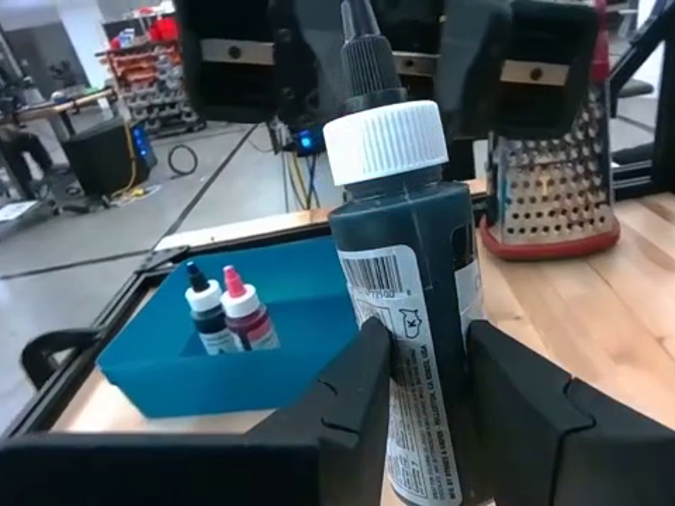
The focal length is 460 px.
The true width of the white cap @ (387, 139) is 1.3 centimeters.
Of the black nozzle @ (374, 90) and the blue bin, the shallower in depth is the black nozzle.
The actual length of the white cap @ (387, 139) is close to 2.5 centimeters.
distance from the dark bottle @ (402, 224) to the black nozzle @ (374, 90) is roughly 2.9 centimeters
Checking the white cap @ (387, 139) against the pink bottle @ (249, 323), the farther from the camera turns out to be the pink bottle.
